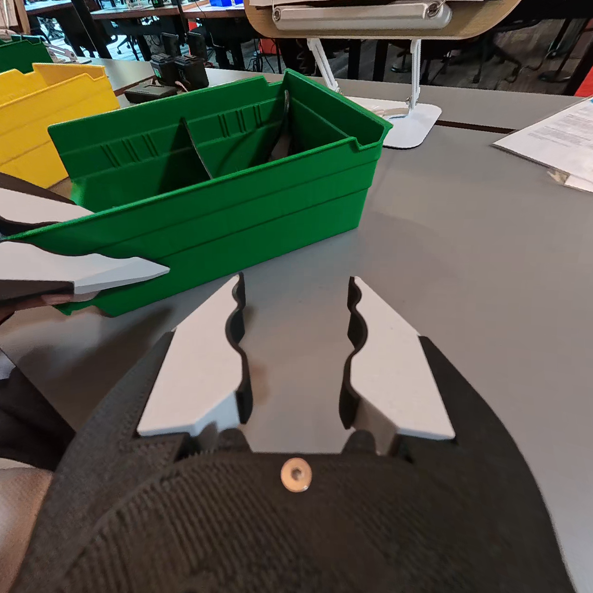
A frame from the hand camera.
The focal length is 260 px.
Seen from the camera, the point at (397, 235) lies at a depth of 10.8 inches.
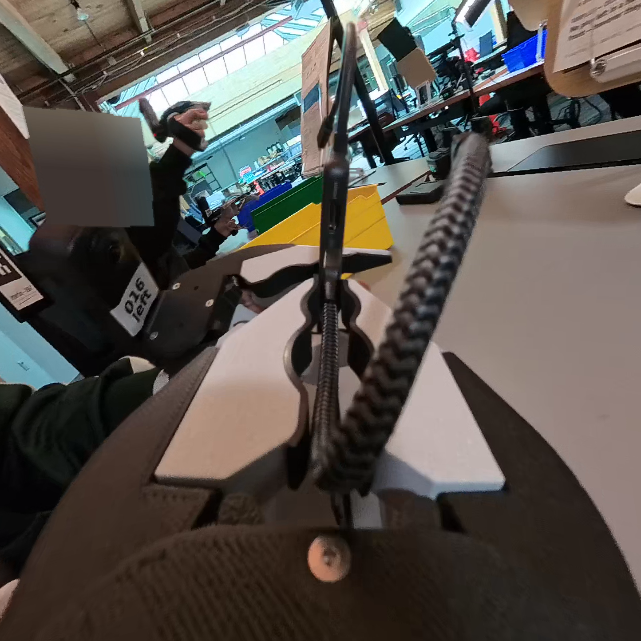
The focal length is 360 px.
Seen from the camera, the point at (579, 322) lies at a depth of 10.6 inches.
